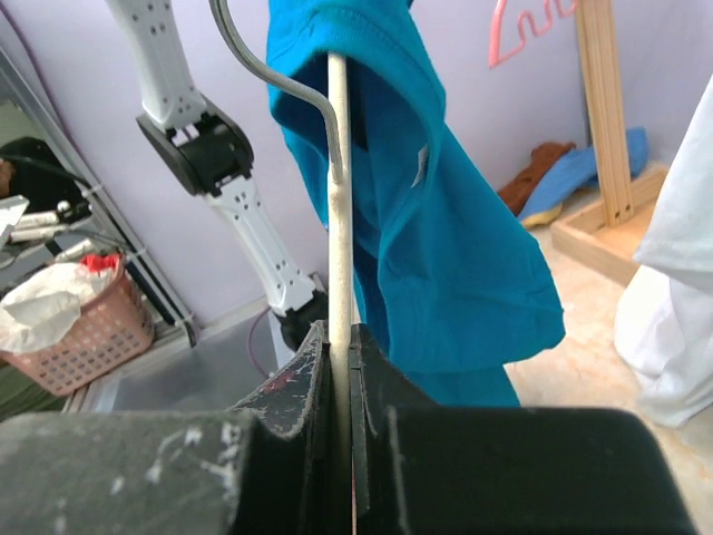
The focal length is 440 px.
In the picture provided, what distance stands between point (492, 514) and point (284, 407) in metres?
0.054

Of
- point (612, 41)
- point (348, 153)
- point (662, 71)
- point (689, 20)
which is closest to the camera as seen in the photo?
point (348, 153)

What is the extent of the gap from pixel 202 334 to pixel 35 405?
1.901 ft

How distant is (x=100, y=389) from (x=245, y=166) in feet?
2.179

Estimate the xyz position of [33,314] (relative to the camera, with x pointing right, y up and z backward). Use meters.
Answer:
(-0.624, -0.084, -0.834)

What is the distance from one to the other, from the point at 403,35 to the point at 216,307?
87.0cm

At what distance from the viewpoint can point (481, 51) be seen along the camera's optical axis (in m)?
0.854

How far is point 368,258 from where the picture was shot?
0.636 feet

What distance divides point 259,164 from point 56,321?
19.52 inches

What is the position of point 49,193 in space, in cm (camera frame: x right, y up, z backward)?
(-54.8, 13.9, -77.1)

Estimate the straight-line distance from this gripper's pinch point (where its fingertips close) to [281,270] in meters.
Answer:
0.459

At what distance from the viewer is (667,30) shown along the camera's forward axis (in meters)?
0.772

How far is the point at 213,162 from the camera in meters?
0.517

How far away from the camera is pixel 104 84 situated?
0.717m

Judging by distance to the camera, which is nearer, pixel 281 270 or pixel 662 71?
pixel 281 270

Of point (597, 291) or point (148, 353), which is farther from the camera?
point (148, 353)

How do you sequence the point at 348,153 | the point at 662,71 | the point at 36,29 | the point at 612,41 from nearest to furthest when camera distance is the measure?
the point at 348,153 → the point at 612,41 → the point at 36,29 → the point at 662,71

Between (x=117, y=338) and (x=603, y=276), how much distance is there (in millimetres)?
932

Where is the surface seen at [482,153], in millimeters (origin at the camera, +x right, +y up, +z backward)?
(278, 259, -957)

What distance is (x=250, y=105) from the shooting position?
2.607 feet

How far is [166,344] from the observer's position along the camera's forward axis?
3.144 feet

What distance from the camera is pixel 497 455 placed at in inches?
1.26

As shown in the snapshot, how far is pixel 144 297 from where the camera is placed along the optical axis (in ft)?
3.302

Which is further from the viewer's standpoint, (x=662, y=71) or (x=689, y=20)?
(x=662, y=71)

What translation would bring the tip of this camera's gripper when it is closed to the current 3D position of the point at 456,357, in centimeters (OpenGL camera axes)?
(5.2, -2.1, -6.2)

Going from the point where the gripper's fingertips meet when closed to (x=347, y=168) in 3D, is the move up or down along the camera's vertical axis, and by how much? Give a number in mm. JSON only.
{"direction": "up", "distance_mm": 52}

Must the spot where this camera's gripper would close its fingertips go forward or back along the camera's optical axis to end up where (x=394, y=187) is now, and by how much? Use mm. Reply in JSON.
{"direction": "forward", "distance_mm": 28}
